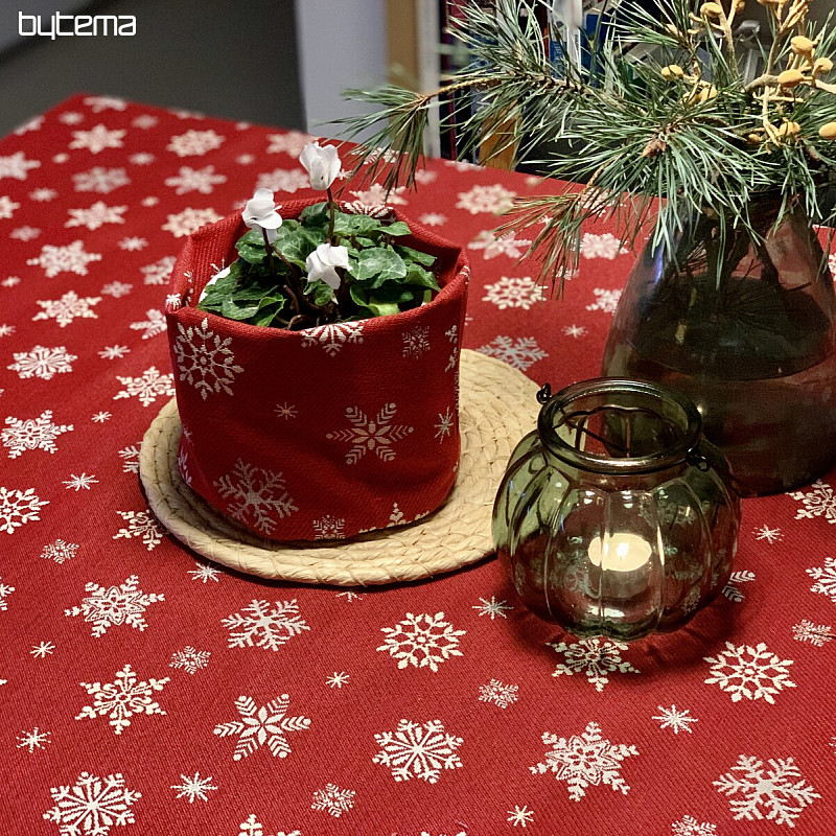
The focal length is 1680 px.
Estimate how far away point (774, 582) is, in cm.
97.0
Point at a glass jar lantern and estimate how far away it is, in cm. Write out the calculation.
Position in the image: (617, 510)
Endpoints: (612, 378), (621, 640)
Size in the image = √((621 − 612)² + (640 − 378)²) = 262 px
True size ≈ 14.1 cm
Depth = focal length × true size ÷ size in the image = 1680 × 14.1 ÷ 262 = 90.4 cm
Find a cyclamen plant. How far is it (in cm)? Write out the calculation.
Position in the image: (319, 261)
Endpoints: (208, 282), (432, 255)
Size in the image = √((432 − 208)² + (282 − 255)²) = 226 px
True size ≈ 12.9 cm
Depth = focal length × true size ÷ size in the image = 1680 × 12.9 ÷ 226 = 95.9 cm
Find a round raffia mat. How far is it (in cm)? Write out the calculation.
Position in the image: (384, 548)
Endpoints: (170, 532), (534, 425)
Size in the image = √((534 − 170)² + (532 − 425)²) = 379 px
True size ≈ 22.9 cm
Depth = focal length × true size ÷ size in the image = 1680 × 22.9 ÷ 379 = 101.5 cm
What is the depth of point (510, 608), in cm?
96.1
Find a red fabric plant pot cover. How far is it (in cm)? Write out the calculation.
Position in the image: (317, 402)
Endpoints: (176, 374), (458, 434)
Size in the image = √((458 − 176)² + (434 − 374)²) = 288 px
True size ≈ 16.5 cm
Depth = focal length × true size ÷ size in the image = 1680 × 16.5 ÷ 288 = 96.2 cm
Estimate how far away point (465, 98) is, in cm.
98.3
